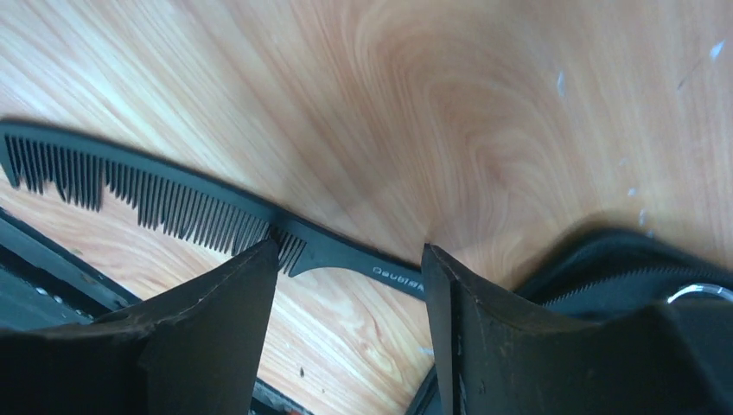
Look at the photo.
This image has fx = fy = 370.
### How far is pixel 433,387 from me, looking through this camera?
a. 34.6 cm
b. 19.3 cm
b

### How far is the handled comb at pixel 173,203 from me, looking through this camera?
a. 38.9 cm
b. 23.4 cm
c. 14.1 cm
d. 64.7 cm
c

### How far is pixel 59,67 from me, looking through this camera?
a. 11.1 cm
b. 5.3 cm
a

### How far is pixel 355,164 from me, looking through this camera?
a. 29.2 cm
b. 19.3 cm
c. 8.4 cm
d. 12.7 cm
d

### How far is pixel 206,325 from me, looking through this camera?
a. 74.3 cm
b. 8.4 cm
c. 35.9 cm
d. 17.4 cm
b

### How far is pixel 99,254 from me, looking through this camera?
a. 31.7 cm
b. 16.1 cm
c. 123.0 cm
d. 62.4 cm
b

